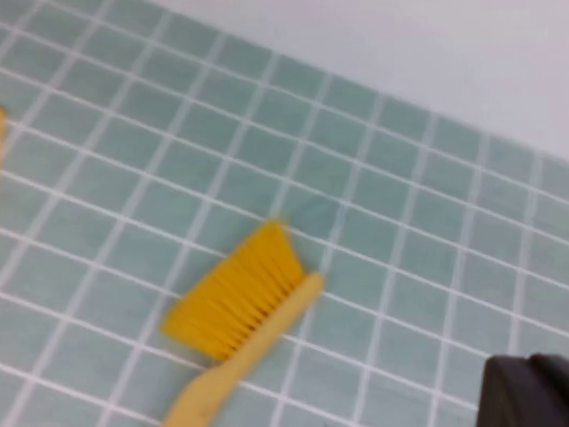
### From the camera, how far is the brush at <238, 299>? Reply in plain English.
The brush at <238, 299> sits 0.399 m from the camera.

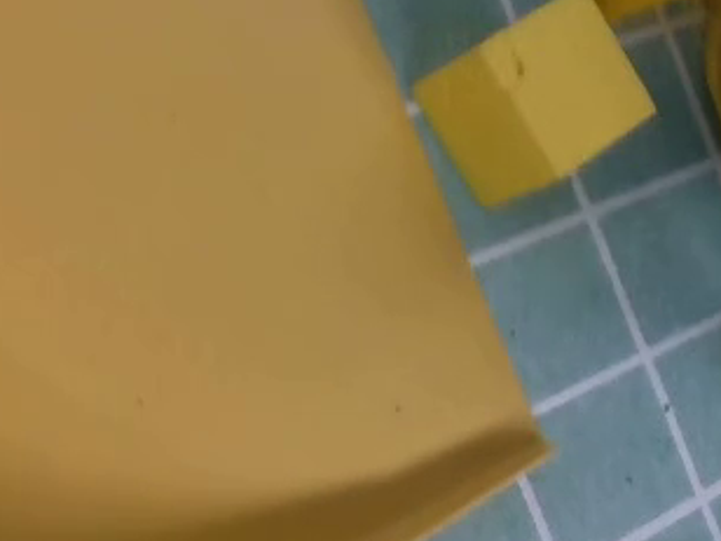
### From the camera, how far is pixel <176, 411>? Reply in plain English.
Pixel <176, 411> sits 0.300 m from the camera.

